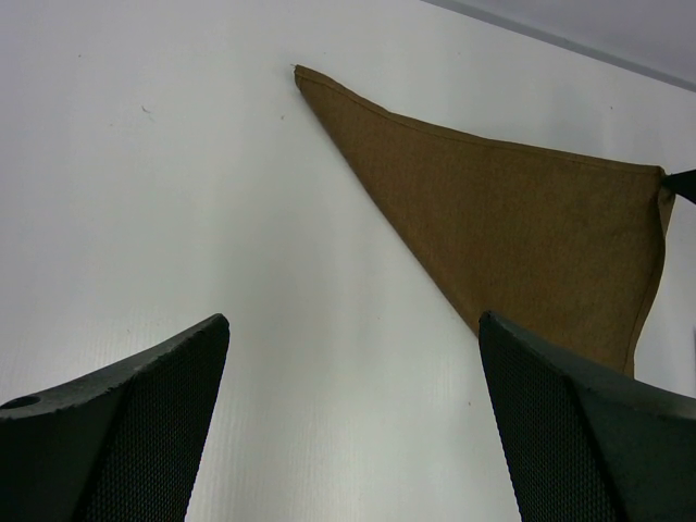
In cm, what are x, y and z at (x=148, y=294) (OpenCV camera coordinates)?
(-17.8, 2.7, 36.7)

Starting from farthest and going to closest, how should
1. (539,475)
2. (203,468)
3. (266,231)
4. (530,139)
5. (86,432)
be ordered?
(530,139)
(266,231)
(203,468)
(539,475)
(86,432)

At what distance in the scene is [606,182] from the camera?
1.885 ft

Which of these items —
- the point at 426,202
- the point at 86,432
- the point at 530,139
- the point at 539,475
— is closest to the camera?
the point at 86,432

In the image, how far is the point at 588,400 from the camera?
0.080m

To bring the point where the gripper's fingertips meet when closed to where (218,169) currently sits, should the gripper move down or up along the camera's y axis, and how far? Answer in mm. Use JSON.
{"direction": "up", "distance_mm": 109}

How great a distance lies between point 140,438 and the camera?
0.089m

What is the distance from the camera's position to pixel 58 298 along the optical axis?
344mm

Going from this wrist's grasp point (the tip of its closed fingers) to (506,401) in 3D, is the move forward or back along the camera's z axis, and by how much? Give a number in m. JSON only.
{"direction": "back", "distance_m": 0.028}

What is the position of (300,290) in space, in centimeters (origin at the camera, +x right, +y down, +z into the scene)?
(-5.1, 2.7, 41.3)

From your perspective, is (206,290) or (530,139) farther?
(530,139)

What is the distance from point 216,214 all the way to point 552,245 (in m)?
0.401

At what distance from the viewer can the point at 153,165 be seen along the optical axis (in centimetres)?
38.9

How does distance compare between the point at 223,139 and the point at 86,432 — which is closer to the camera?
the point at 86,432

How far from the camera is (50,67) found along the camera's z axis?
375mm

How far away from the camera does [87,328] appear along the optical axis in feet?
1.138

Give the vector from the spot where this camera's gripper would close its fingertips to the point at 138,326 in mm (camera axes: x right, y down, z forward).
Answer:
(-181, 35, 211)

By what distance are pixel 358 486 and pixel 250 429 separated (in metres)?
0.116

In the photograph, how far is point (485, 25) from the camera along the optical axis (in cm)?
56.9

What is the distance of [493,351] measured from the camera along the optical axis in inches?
5.24

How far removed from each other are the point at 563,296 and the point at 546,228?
86 mm

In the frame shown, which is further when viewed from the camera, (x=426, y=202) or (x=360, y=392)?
(x=426, y=202)

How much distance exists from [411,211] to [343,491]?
0.288 m

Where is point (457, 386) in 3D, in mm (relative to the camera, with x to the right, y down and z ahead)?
(110, 131, 451)

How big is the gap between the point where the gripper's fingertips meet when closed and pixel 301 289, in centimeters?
26.9

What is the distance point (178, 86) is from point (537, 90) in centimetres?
45.9

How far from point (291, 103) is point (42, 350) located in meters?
0.320
